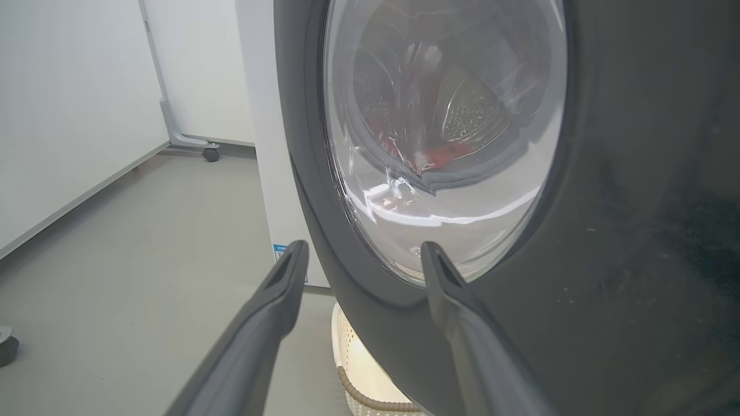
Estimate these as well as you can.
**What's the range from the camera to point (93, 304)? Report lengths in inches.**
Around 17.1 in

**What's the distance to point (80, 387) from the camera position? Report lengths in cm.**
Around 35.0 cm

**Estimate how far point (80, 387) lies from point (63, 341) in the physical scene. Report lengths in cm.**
Around 8.1 cm

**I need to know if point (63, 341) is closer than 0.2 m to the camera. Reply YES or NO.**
NO

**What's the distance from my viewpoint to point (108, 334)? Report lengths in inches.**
Around 16.1 in

